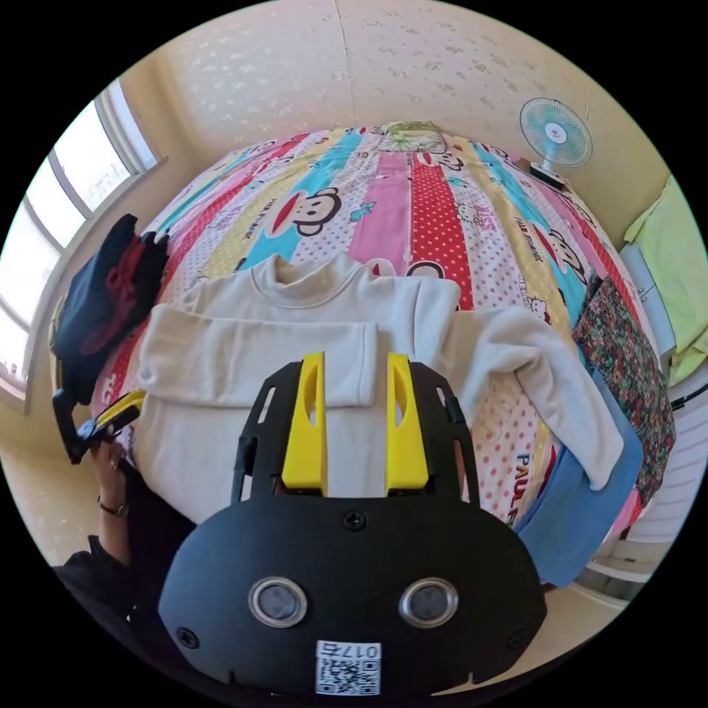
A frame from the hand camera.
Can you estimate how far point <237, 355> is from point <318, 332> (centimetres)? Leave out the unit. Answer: 13.8
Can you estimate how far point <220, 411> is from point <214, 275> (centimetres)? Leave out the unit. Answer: 31.7
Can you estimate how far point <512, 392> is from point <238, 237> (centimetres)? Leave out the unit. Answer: 66.2
